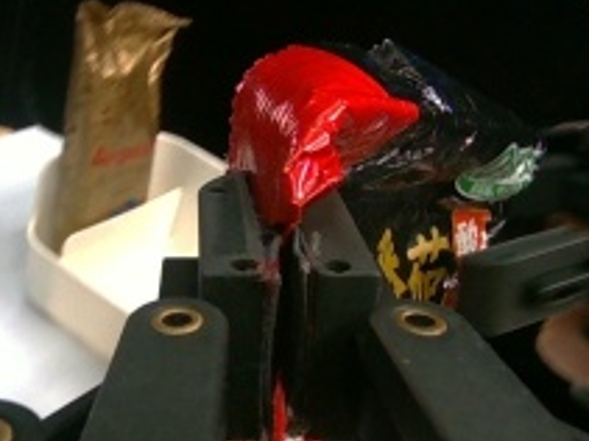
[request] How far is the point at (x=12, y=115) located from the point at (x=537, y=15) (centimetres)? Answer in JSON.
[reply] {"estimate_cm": 112.1}
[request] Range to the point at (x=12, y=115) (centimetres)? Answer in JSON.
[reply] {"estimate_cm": 137.8}
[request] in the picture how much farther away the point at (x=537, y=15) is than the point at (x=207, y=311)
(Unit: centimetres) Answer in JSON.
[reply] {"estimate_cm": 86.2}
